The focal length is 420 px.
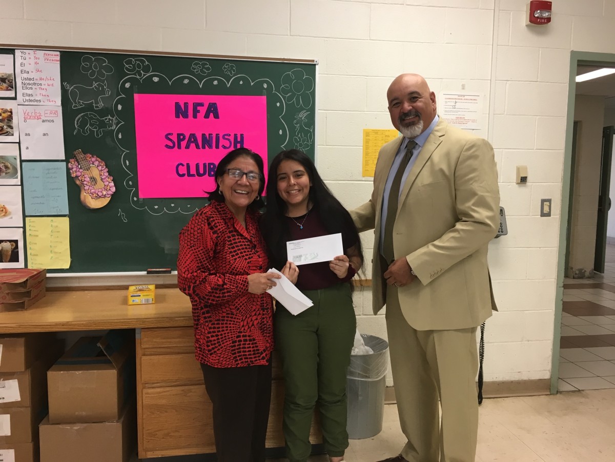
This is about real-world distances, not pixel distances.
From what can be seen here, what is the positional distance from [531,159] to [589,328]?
2.46 meters

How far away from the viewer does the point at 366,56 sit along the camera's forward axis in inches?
97.5

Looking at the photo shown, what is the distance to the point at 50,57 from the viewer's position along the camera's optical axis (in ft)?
7.33

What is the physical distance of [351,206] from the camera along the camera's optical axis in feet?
8.43

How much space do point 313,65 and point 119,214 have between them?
4.64ft

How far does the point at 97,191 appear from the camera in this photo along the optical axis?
2328 mm

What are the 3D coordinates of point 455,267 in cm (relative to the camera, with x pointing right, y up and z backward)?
(62, -15, -175)

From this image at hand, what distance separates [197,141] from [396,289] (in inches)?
54.3

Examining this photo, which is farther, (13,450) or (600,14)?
(600,14)

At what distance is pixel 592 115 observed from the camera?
6.18m

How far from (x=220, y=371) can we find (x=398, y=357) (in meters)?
0.84

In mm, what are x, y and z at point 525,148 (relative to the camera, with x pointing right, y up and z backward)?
(1400, 533, -2676)

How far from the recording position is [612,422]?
2.50 metres

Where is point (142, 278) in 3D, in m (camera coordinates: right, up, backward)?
(-0.97, -0.28, -2.44)

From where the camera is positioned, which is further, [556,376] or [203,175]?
[556,376]

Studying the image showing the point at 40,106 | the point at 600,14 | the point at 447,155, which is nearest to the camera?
the point at 447,155

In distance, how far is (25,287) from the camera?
6.66 ft

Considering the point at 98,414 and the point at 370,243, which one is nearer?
the point at 98,414

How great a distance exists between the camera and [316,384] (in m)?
1.85

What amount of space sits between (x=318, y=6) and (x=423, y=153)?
4.06ft

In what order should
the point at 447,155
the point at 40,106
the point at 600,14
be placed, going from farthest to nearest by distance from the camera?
the point at 600,14 → the point at 40,106 → the point at 447,155

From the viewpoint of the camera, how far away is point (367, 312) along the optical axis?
2648 mm

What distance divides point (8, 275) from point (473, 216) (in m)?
2.26
